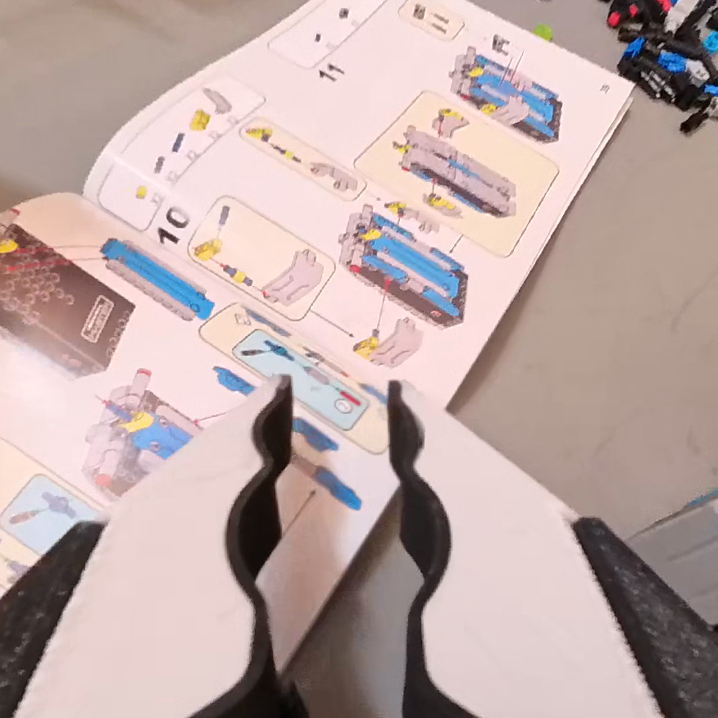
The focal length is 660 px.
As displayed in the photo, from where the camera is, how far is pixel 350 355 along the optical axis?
0.637 feet

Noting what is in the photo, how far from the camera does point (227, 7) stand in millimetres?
273

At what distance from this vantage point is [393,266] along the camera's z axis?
0.207 m

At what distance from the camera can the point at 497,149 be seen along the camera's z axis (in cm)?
25.9

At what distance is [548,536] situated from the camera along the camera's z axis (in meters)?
0.089

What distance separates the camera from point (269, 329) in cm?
18.8
